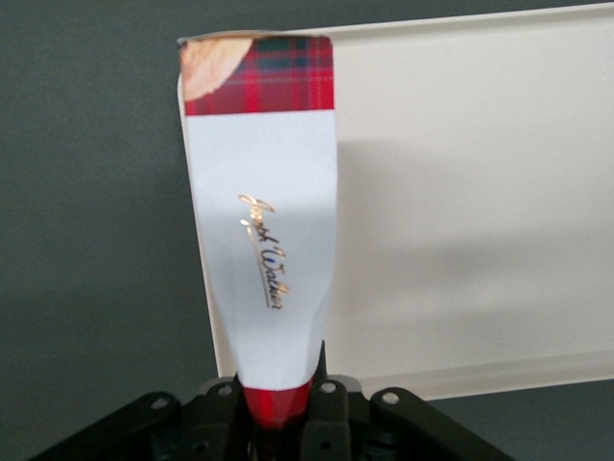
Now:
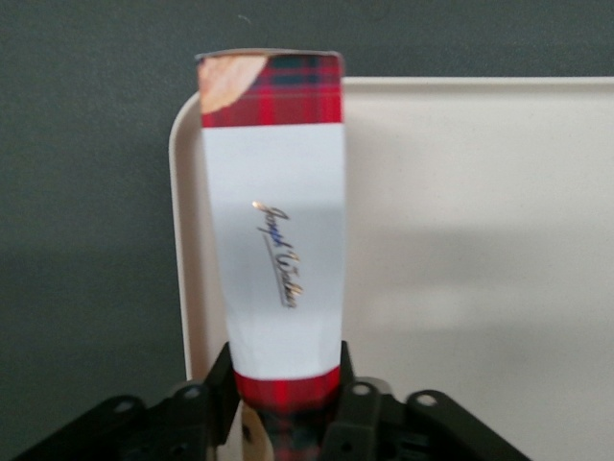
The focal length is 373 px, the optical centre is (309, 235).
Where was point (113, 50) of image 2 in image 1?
[132, 29]
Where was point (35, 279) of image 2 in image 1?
[87, 205]
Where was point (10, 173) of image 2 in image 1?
[64, 126]
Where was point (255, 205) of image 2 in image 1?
moved
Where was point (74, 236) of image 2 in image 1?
[112, 171]
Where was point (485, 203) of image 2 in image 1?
[419, 121]
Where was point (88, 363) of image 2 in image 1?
[129, 269]
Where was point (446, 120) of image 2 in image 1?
[381, 59]
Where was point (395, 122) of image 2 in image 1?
[343, 64]
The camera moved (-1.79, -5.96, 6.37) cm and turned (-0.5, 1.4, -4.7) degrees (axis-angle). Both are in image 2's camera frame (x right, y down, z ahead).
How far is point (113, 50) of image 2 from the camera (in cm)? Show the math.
Match in image 1: (132, 29)
Lens distortion: small
With the camera's turn undone = (132, 29) rotated by (0.5, -1.4, 4.7) degrees = (138, 8)
Parallax in y = 8 − 50 = -42 px
Pixels from centre = 8 − 235 = -227 px
Depth = (focal length × move down − pixels from centre × move ahead) ÷ parallax = (373 × (-5.96) − (-227) × 6.37) ÷ (-42) = (-2223.08 − (-1445.99)) ÷ (-42) = -777.09 ÷ (-42) = 18.5 cm
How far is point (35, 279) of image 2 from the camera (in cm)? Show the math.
Match in image 1: (87, 205)
Lens distortion: small
With the camera's turn undone = (87, 205) rotated by (0.5, -1.4, 4.7) degrees = (78, 182)
Parallax in y = 182 − 279 = -97 px
Pixels from centre = 182 − 235 = -53 px
Depth = (focal length × move down − pixels from centre × move ahead) ÷ parallax = (373 × (-5.96) − (-53) × 6.37) ÷ (-97) = (-2223.08 − (-337.61)) ÷ (-97) = -1885.47 ÷ (-97) = 19.4 cm
